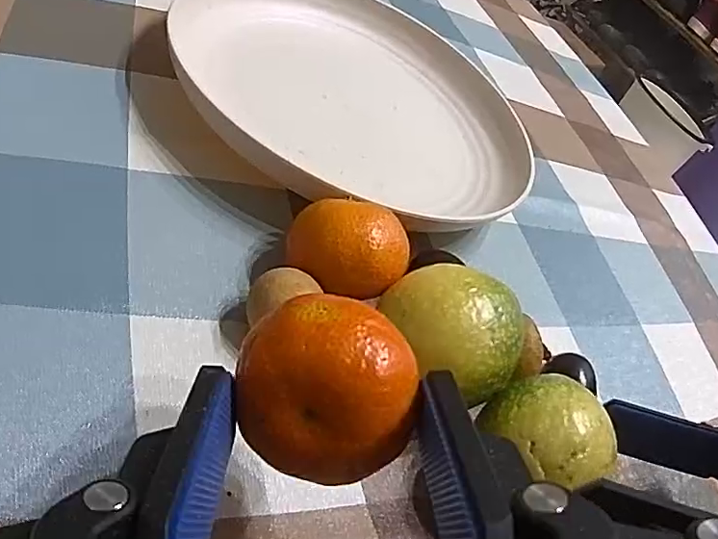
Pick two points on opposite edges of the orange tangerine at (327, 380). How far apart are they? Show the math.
Actual size ≈ 4.0 cm
Edge pixels: (309, 482), (343, 298)
Apparent size = √((343 - 309)² + (482 - 298)²) = 187 px
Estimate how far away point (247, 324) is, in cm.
22.4
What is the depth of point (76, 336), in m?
0.190
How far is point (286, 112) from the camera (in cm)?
32.0
